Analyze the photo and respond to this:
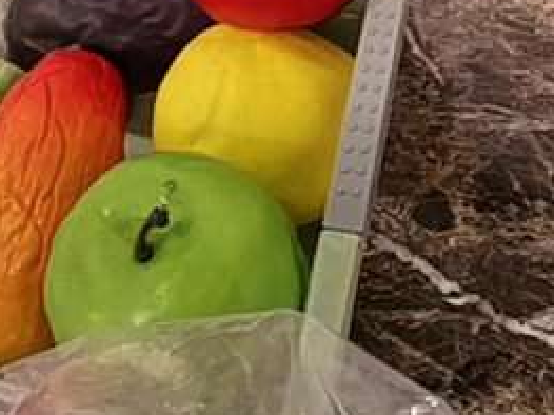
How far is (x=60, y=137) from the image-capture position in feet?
0.739

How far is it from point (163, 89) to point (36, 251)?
70 mm

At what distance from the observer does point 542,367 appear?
0.796ft

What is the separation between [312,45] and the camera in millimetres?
232

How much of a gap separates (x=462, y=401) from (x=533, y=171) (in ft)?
0.302

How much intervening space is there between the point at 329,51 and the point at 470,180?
80 millimetres

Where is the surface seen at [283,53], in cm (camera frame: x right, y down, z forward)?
(0.2, -4.9, 22.7)

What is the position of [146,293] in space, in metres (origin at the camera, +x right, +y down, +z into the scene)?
(-0.033, 0.021, 0.180)

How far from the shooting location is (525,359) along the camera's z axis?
245 mm

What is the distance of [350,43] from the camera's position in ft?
0.818

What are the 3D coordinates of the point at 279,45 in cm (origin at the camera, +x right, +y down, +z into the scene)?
(0.0, -5.2, 22.9)

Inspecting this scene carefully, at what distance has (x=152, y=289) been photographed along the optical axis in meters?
0.179

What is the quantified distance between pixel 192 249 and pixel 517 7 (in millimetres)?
191

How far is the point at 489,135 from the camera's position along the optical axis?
275mm

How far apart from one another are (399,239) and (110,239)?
12.3 centimetres

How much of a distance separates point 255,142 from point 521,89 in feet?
0.397

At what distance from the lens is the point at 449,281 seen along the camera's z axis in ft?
0.860

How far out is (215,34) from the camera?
9.34 inches
